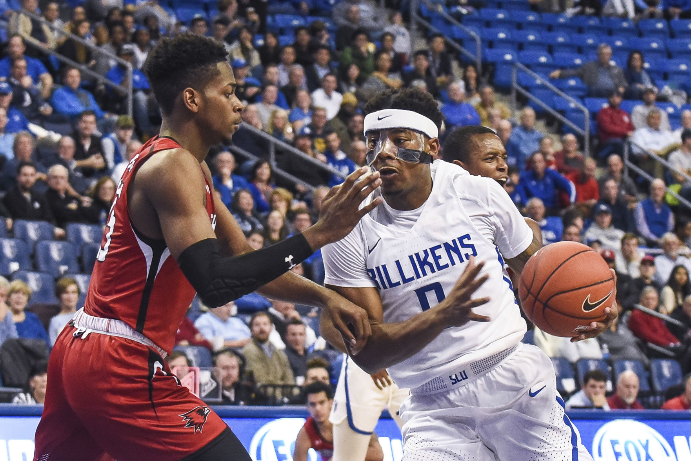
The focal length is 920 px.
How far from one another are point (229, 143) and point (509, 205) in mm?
1260

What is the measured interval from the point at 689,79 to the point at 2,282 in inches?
498

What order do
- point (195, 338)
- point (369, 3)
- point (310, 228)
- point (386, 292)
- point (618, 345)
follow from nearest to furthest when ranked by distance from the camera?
point (310, 228)
point (386, 292)
point (195, 338)
point (618, 345)
point (369, 3)

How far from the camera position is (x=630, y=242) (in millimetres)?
11266

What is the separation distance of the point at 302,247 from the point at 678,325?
851cm

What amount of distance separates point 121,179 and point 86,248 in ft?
19.1

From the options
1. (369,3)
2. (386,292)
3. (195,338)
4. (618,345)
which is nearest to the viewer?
(386,292)

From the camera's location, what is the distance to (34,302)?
330 inches

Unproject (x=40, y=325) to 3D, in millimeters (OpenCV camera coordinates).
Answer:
(-2639, 824, 7961)

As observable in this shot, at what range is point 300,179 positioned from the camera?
1148 cm

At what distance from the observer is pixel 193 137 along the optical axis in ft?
11.2

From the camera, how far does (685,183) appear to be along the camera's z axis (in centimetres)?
1332

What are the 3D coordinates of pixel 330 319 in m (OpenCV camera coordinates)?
(-0.07, 0.40, 4.12)

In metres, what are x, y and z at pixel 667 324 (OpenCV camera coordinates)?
(3.76, 1.10, 10.71)

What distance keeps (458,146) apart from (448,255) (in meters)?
1.28

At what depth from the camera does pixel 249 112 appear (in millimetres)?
11391

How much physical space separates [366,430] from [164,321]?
308cm

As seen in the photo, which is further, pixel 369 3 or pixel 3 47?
pixel 369 3

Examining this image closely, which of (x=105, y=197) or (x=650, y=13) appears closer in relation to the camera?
(x=105, y=197)

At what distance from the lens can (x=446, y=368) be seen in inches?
150

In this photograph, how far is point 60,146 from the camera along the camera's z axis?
381 inches

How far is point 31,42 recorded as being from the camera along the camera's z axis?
1107cm

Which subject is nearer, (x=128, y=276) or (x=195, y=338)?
(x=128, y=276)
